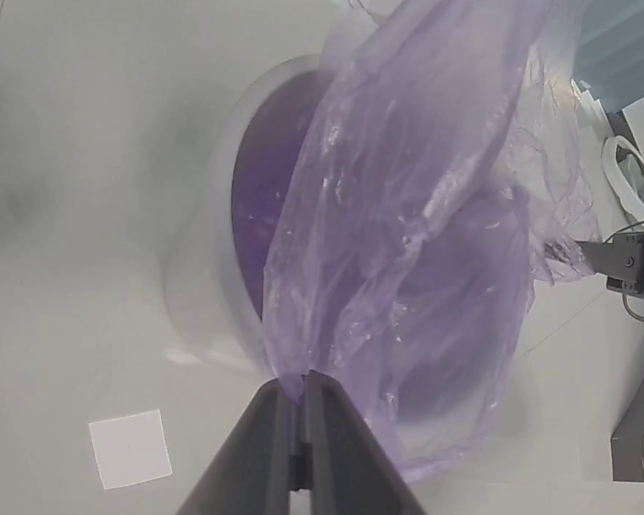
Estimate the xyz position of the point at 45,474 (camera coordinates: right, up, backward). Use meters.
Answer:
(-0.229, -0.198, -0.257)

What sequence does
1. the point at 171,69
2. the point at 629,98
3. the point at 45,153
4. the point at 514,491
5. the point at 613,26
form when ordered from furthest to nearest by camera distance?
the point at 629,98, the point at 613,26, the point at 514,491, the point at 171,69, the point at 45,153

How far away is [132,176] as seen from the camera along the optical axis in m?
0.35

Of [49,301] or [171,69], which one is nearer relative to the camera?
[49,301]

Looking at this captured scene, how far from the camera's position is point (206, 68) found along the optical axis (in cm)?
43.4

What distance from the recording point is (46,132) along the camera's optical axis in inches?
12.02

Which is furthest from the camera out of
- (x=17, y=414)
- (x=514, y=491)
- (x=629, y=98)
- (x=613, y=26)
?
(x=629, y=98)

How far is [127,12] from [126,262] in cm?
33.0

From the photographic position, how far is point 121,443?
11.84 inches

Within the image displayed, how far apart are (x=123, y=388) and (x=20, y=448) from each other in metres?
0.11

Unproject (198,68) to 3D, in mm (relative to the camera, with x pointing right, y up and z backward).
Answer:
(-160, 242, -428)

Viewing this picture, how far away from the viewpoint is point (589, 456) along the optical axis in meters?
0.75

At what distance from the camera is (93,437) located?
287 millimetres

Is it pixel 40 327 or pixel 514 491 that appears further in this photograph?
pixel 514 491

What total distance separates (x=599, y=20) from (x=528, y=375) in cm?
92.8

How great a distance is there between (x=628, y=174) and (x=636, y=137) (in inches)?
16.22

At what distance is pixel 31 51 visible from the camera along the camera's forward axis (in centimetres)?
30.1

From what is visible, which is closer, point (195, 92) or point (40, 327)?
point (40, 327)

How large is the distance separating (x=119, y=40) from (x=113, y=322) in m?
0.33

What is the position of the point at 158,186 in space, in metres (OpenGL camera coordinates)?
(-0.174, 0.072, -0.370)

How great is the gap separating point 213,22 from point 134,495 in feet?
1.91

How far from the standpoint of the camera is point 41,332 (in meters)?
0.28

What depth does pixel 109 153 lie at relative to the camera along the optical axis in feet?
1.12
